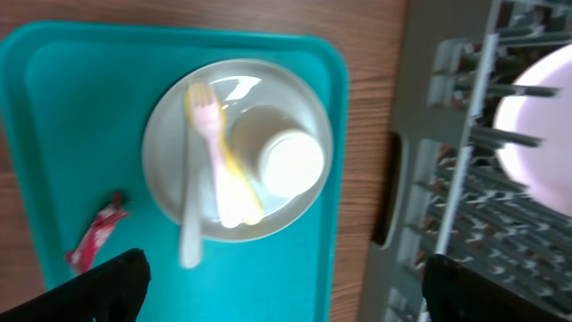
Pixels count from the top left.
Which way, up or down in the image, would the white cup near [279, 152] have to slide to end up at the red wrapper near [80, 258]?
down
In the robot's view, is the white cup near [279, 152] narrower than 20 mm? True or false?
false
Toward the white cup near [279, 152]: must the red wrapper near [80, 258] shift left or right in the frame?
right
